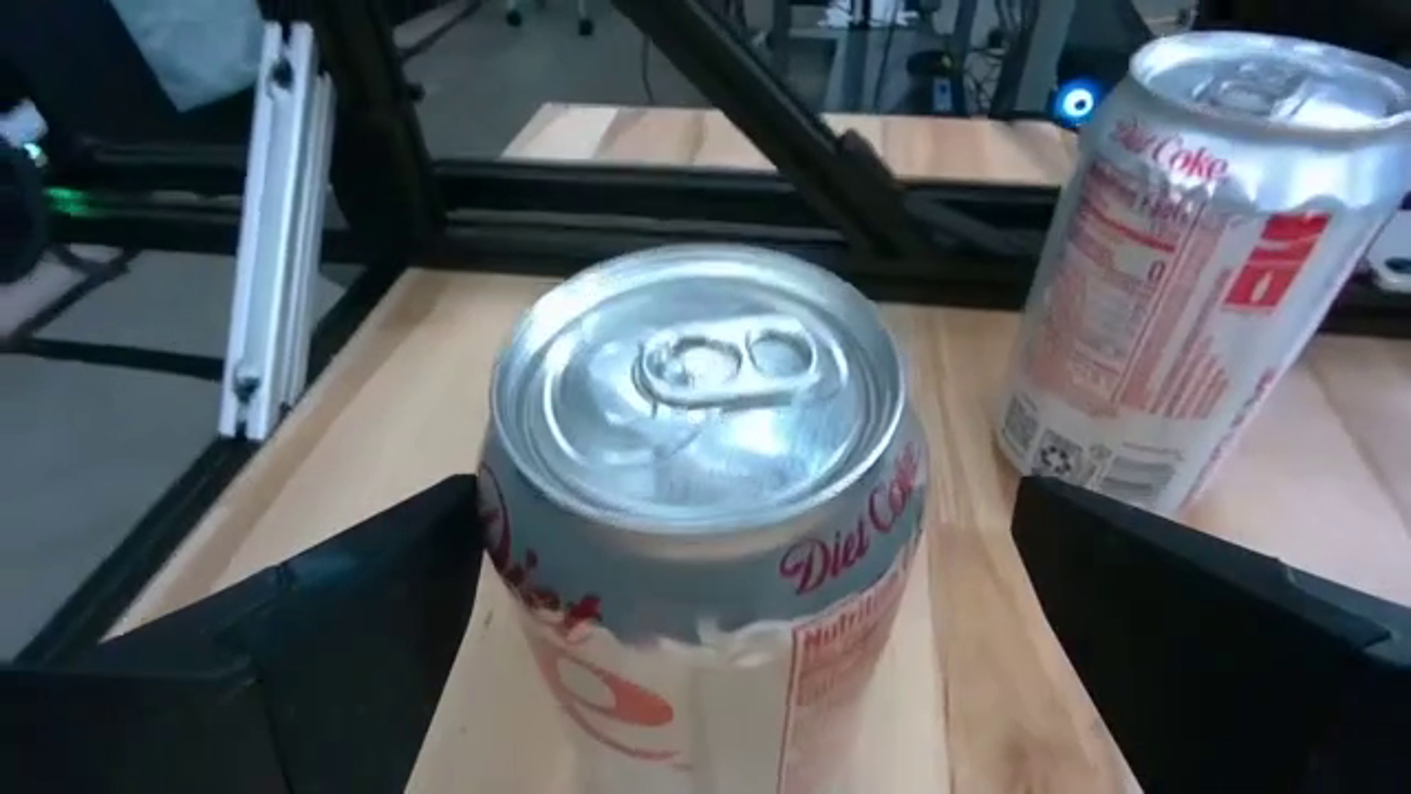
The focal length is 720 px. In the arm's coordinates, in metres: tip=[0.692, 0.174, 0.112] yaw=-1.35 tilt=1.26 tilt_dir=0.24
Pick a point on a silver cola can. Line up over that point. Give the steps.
Silver cola can: pixel (702, 470)
Going straight down, the gripper lands at: (770, 513)
Offset right in the picture ≈ -0.009 m
Offset up in the picture ≈ -0.013 m, after correcting for the viewing angle (in raw pixels, the point is above the landing spot)
Picture right, in the arm's axes = (cos(yaw), sin(yaw)) = (cos(-1.35), sin(-1.35)) = (0.219, -0.976)
Picture up, in the arm's axes = (-sin(yaw), cos(yaw)) = (0.976, 0.219)
Move = offset right × picture right + offset up × picture up = -0.009 × (0.219, -0.976) + (-0.013) × (0.976, 0.219) = (-0.015, 0.006) m
Goal = tip + move = (0.692, 0.174) + (-0.015, 0.006) = (0.677, 0.180) m
Distance to move = √((-0.015)² + 0.006²) = 0.016 m
Lined up before moving (within 0.02 m)? 0.016 < 0.02, so yes
